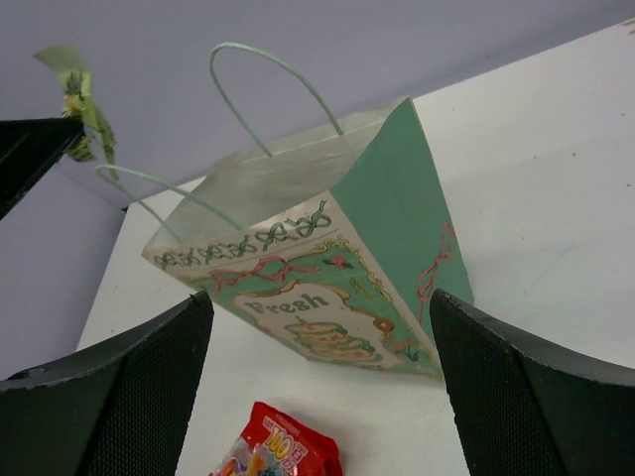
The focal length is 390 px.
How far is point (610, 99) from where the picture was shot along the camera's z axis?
0.492 m

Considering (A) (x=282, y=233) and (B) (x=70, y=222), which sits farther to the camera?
(B) (x=70, y=222)

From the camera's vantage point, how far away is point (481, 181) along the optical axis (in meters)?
0.526

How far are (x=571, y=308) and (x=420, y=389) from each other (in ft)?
0.590

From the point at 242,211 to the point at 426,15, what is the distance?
0.431 m

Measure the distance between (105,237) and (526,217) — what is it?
93.1 cm

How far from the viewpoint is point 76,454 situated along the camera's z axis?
71mm

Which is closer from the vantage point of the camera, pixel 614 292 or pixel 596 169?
pixel 614 292

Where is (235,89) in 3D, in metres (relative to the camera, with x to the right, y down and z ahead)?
(-0.161, -0.277, 0.697)

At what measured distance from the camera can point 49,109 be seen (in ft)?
2.455

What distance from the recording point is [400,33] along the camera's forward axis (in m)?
0.601

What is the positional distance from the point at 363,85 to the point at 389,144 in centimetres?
44.9

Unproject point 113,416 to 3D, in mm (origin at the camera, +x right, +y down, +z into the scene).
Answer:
(-44, 36, 80)

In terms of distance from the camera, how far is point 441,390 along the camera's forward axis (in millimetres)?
425

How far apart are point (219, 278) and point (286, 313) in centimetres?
6.9

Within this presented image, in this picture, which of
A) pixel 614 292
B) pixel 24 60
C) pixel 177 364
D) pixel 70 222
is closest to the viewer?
pixel 177 364

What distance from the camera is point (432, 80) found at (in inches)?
26.24

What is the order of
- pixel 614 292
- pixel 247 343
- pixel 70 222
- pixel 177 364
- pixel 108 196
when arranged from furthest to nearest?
pixel 108 196 > pixel 70 222 > pixel 247 343 > pixel 614 292 > pixel 177 364

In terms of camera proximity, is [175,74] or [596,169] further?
[175,74]

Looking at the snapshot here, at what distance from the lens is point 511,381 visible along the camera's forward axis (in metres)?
0.089

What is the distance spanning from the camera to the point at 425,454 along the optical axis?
0.401 m

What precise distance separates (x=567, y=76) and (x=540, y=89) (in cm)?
3.6

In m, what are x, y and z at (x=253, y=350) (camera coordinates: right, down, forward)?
(-0.106, 0.157, 0.576)
